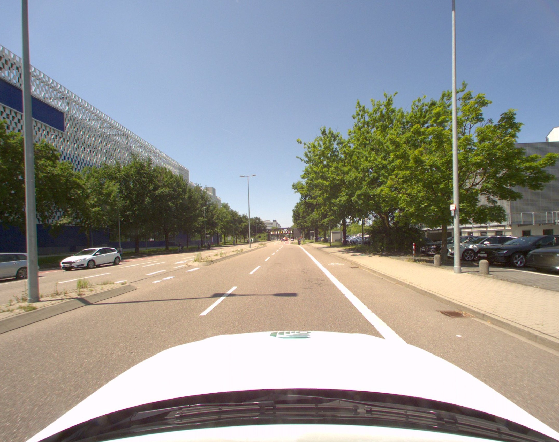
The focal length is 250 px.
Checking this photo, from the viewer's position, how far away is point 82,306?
578 cm

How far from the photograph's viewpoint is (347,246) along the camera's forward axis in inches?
1206

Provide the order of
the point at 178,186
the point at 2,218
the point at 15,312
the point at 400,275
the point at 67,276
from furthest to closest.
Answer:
the point at 178,186 → the point at 2,218 → the point at 67,276 → the point at 400,275 → the point at 15,312

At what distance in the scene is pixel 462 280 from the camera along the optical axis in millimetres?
7203

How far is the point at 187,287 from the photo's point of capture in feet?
25.8

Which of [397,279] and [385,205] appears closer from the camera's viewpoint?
[397,279]

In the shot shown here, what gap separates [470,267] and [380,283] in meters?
4.54

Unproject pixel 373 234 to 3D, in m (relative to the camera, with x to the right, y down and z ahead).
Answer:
(8.02, 1.16, 20.99)

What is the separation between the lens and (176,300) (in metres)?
6.31

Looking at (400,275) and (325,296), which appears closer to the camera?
(325,296)

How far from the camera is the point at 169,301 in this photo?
244 inches

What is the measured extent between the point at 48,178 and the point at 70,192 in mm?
2256

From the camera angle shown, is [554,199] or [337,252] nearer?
[337,252]

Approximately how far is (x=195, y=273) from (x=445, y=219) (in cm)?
1129

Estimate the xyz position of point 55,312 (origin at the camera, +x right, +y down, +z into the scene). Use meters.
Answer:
(-4.58, 1.86, 5.18)

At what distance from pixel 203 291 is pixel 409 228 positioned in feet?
60.6

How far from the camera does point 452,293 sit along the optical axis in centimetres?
595

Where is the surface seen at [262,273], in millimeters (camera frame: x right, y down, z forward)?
(-746, 2263, 10758)

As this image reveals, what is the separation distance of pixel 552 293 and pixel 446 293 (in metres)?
2.03

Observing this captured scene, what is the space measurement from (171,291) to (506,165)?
1311 cm

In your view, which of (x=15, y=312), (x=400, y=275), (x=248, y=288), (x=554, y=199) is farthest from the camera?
(x=554, y=199)

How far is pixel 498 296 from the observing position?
17.5ft

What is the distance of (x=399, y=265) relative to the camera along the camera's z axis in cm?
1137
